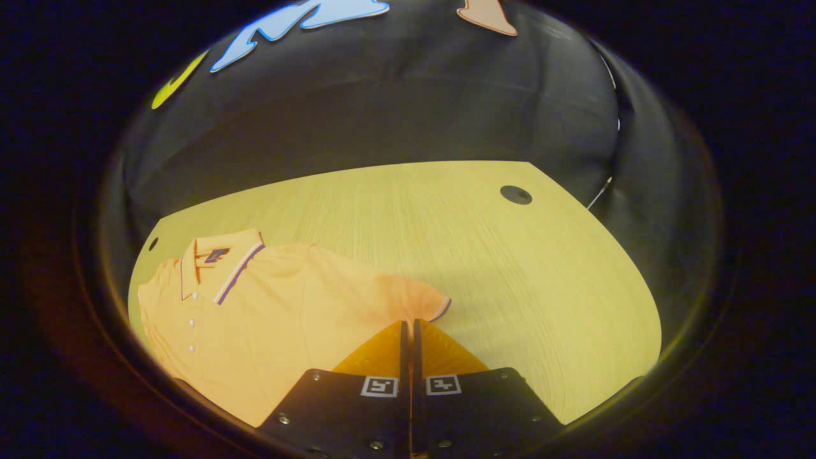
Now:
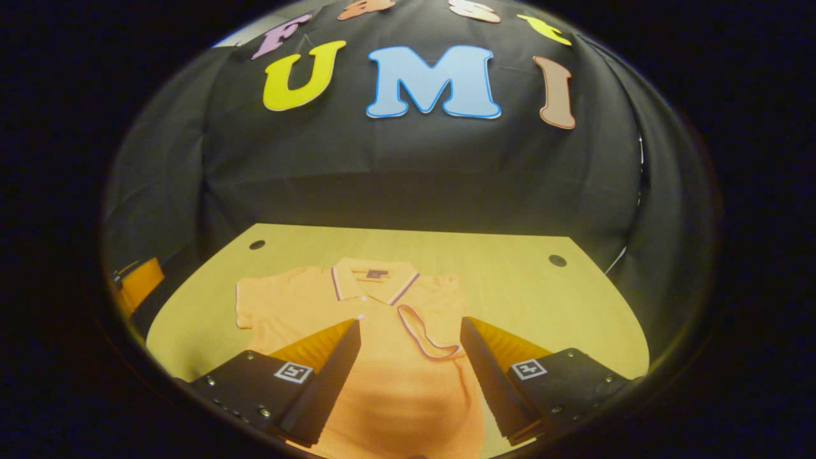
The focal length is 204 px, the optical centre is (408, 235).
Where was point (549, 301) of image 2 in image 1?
[502, 283]
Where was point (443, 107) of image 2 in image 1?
[301, 25]
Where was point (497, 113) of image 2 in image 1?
[383, 9]
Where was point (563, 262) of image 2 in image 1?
[526, 197]
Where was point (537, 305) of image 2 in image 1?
[470, 298]
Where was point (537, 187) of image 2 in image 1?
[463, 86]
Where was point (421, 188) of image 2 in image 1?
[278, 120]
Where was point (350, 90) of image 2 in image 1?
out of view
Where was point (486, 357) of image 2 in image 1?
on the gripper
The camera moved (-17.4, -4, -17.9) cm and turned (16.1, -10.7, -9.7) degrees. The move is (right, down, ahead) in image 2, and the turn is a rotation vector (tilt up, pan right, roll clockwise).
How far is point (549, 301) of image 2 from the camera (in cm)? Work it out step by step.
Match in image 1: (502, 283)
Lens distortion: too large to triangulate
Estimated depth ≈ 30.2 cm
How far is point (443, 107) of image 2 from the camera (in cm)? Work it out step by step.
Match in image 1: (301, 25)
Lens distortion: too large to triangulate
Estimated depth ≈ 41.0 cm
